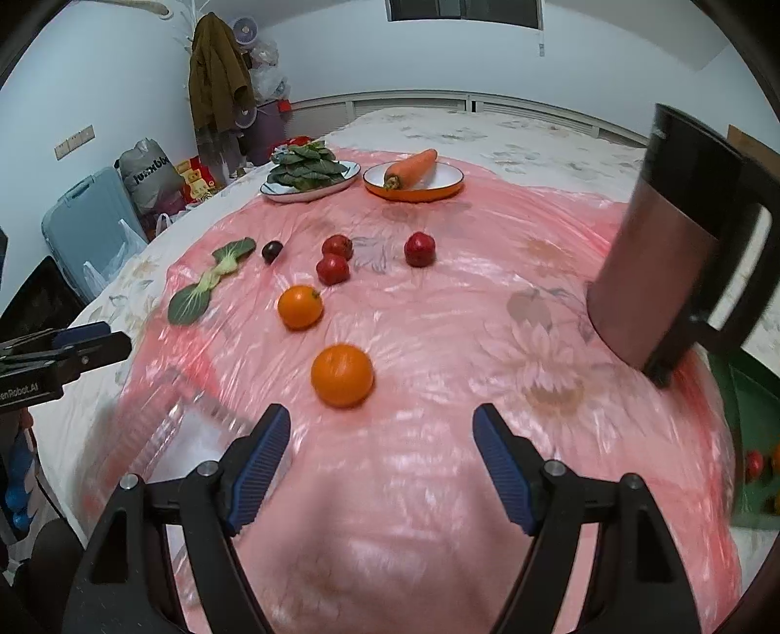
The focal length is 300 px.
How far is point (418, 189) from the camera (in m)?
0.417
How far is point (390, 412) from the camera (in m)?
0.199
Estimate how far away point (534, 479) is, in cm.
6.6
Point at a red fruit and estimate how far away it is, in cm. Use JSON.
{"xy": [420, 247], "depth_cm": 29.8}
